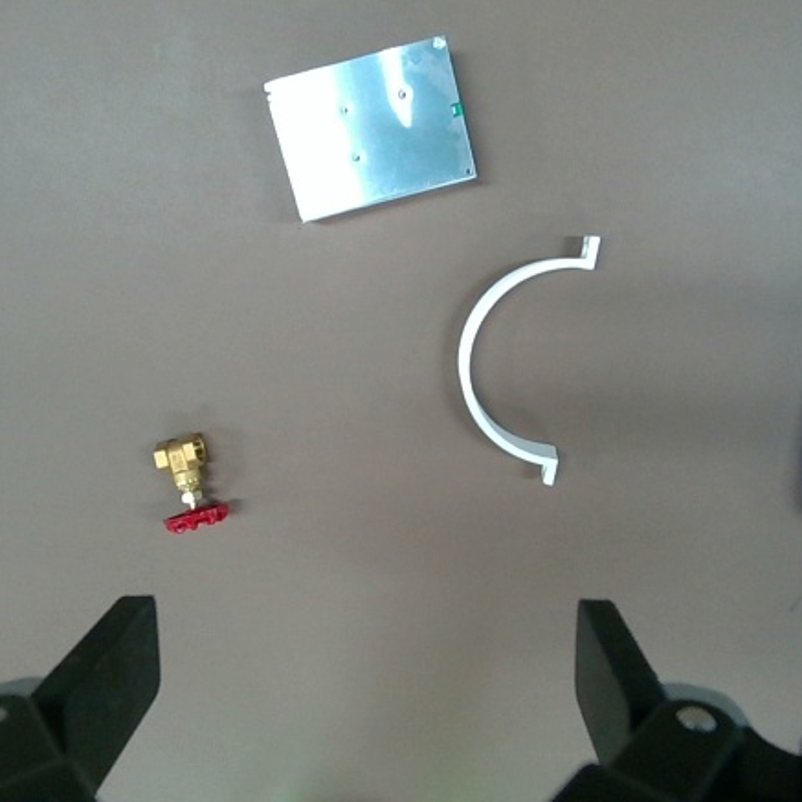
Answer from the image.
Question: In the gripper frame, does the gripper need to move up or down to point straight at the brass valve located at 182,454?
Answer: down

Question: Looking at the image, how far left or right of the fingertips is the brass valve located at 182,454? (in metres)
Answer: 0.174 to the left

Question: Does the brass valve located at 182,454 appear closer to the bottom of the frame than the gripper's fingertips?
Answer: no

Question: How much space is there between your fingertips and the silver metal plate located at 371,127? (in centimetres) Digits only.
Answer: 40.9

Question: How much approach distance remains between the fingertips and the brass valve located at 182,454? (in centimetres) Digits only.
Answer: 40.4

